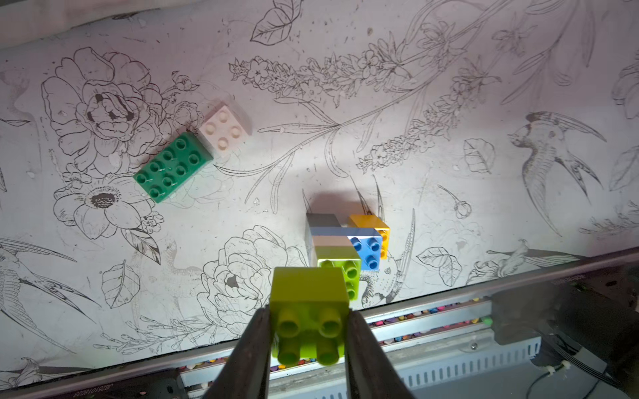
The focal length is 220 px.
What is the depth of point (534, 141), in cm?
25.3
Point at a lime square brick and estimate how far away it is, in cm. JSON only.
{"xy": [309, 297], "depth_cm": 8.7}
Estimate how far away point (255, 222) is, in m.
0.246
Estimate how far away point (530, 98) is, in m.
0.242
